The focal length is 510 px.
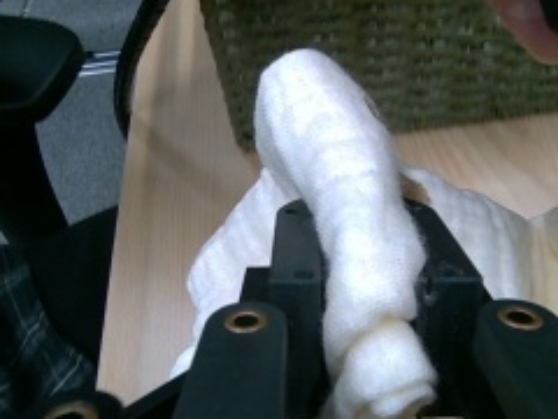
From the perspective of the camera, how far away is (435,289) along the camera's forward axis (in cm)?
7.2

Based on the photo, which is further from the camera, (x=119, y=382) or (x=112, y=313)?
(x=112, y=313)

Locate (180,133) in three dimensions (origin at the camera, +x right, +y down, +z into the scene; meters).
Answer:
(-0.066, -0.051, 0.342)

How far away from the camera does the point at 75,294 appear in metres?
0.362

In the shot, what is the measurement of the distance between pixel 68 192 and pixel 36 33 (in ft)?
2.964

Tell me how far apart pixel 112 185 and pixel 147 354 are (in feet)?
3.329

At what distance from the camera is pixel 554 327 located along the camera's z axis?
0.210 feet

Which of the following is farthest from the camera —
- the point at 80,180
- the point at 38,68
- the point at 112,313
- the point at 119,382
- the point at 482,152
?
the point at 80,180

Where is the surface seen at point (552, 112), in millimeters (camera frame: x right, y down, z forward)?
(176, -62, 313)

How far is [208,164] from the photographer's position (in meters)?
0.325

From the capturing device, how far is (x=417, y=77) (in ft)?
0.922

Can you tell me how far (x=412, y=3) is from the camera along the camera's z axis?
0.245 m

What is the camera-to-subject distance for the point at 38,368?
33.4 cm

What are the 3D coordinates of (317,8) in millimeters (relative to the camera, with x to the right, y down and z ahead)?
(19, -99, 245)

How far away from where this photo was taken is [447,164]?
11.97 inches

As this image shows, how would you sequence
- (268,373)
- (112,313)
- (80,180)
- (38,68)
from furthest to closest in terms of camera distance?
1. (80,180)
2. (38,68)
3. (112,313)
4. (268,373)

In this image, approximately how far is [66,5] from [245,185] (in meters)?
1.589

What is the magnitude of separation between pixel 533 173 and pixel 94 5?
1.625 m

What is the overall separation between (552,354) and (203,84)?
0.337 meters

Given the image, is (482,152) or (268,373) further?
(482,152)

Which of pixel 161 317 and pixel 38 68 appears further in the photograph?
pixel 38 68

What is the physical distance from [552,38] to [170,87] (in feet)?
1.008

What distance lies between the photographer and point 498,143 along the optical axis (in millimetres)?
307
